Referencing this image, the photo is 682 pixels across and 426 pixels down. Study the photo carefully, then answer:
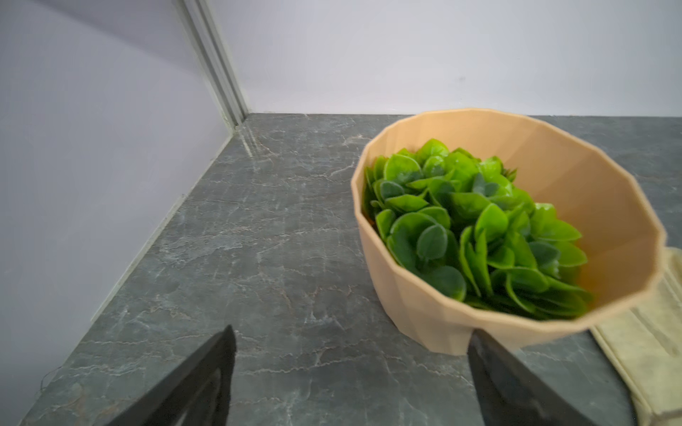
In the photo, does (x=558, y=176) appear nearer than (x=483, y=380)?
No

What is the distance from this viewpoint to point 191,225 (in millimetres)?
292

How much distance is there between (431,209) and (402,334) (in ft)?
0.409

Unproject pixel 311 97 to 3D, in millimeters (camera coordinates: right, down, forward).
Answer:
(-61, -187, 427)

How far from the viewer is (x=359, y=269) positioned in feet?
0.762

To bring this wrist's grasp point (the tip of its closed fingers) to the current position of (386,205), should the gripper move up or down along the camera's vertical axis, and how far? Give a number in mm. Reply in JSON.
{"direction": "up", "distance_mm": 53}

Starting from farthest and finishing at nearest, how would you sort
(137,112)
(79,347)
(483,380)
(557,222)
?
(137,112) > (79,347) > (557,222) > (483,380)

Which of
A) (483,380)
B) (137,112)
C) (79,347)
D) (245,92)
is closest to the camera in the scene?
(483,380)

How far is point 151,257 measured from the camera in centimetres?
27.0

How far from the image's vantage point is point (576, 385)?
0.163m

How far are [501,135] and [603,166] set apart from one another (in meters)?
0.049

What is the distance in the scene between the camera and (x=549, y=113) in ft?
1.192

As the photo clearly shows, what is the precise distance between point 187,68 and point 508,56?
47.0 cm

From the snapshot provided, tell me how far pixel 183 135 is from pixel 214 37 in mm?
158

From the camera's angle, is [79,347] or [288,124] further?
[288,124]

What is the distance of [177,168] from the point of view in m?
0.344

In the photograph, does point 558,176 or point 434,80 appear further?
point 434,80

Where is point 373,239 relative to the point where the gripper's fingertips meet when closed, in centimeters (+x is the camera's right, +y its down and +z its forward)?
(1.3, -3.8, 1.2)

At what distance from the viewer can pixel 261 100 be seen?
17.64 inches

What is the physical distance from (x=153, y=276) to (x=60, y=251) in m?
0.077

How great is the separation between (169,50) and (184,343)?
358mm

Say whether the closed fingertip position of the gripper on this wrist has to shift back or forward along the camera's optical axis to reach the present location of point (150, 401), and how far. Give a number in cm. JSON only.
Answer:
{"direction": "back", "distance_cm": 4.1}

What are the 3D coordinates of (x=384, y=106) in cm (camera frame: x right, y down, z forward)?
(6.5, -16.4, 40.8)

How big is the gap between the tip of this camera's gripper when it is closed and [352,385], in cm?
10.8

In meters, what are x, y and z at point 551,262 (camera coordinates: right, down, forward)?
(0.084, 0.020, 0.098)

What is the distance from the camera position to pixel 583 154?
0.123 m

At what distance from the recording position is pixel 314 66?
1.285 feet
